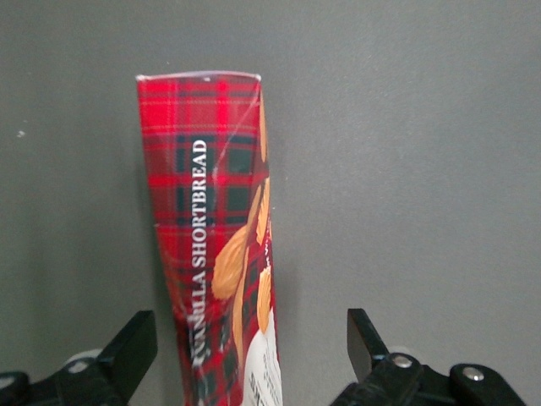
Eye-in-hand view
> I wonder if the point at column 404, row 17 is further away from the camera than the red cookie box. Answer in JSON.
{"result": true}
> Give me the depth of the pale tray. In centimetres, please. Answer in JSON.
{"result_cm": null}
